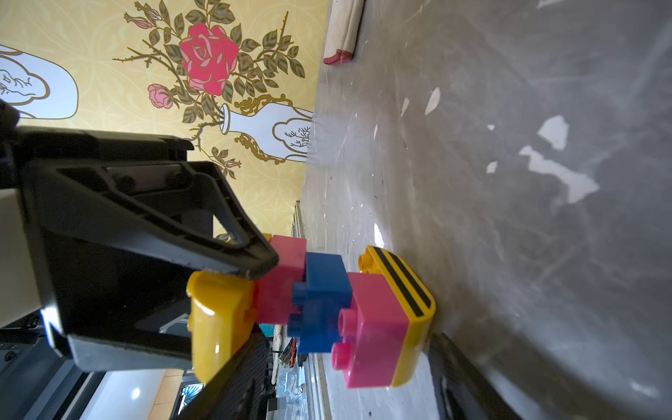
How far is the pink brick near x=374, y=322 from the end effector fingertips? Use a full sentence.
From the fingertips, the distance to the pink brick near x=374, y=322 comes to 2.4 centimetres.
